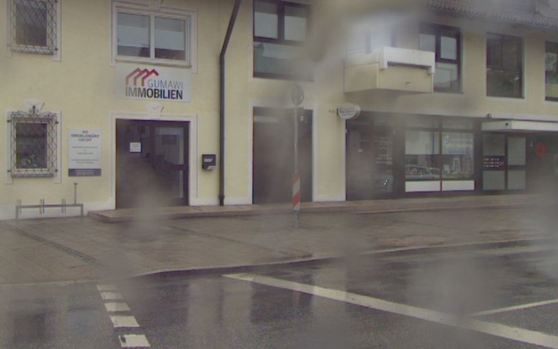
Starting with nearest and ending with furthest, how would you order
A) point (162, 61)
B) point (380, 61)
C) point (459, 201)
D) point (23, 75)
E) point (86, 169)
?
point (23, 75) < point (86, 169) < point (162, 61) < point (380, 61) < point (459, 201)

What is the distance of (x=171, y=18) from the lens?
17181 mm

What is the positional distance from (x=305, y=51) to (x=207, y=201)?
18.2ft

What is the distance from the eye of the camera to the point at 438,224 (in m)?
15.8

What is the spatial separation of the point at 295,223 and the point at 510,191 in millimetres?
11743

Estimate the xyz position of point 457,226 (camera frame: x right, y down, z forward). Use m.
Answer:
(3.78, 1.07, 15.53)

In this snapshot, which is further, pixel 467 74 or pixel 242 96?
pixel 467 74

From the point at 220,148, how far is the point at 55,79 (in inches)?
193

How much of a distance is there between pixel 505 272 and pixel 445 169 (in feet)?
46.0

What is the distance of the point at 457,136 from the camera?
24643mm

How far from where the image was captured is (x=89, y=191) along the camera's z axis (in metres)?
15.2

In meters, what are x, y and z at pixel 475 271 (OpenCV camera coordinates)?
(2.60, 1.26, 9.80)

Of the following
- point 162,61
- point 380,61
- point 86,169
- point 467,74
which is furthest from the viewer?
point 467,74

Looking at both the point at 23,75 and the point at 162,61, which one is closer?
the point at 23,75

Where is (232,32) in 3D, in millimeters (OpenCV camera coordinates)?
(-1281, -3674, 17802)

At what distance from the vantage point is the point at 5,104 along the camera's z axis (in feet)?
45.3

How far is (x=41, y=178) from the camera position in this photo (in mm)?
14407

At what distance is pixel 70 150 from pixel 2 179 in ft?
5.77

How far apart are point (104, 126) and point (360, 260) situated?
7510mm

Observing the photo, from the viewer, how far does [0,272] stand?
45.3 feet

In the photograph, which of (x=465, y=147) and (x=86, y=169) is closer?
(x=86, y=169)

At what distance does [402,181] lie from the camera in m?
22.5

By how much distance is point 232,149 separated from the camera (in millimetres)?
17948
